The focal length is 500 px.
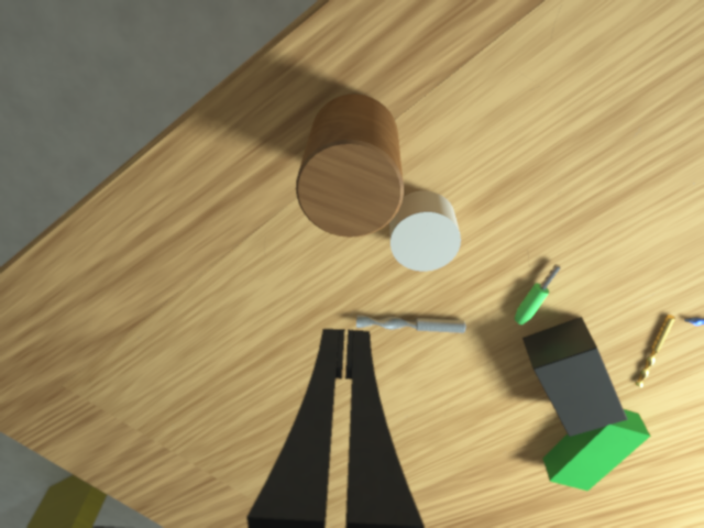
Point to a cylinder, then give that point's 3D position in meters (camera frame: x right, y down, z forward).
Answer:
(351,167), at (0.000, -0.038, 0.201)

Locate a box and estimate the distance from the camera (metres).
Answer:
(574, 376), 0.312 metres

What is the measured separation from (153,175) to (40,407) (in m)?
0.242

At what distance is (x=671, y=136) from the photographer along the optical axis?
0.253 m

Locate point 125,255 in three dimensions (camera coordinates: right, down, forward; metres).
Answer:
(-0.138, -0.005, 0.308)

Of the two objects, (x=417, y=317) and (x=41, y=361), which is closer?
(x=417, y=317)

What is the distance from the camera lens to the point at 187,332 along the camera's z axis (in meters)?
0.343

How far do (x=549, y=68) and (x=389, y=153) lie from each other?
97 mm

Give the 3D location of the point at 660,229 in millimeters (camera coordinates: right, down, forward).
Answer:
(173, -19, 283)

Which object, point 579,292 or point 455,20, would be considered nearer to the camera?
point 455,20

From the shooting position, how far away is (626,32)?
0.742ft

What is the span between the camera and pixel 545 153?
26.0 centimetres

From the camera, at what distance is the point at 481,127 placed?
25.4 centimetres

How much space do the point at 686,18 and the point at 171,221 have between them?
0.276 m

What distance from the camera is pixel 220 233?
0.972 ft

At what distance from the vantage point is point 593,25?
22.5 cm

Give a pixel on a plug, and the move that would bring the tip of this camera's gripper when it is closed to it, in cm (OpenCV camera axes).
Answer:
[535,297], offset (11.2, -0.4, 12.7)

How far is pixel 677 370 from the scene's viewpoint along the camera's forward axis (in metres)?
0.345

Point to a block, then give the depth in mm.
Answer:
[594, 452], 368 mm

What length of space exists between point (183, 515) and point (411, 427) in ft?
0.829

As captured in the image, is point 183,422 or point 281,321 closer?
point 281,321

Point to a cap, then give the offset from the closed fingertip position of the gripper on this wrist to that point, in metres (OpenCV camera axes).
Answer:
[425,231], offset (0.040, -0.041, 0.085)
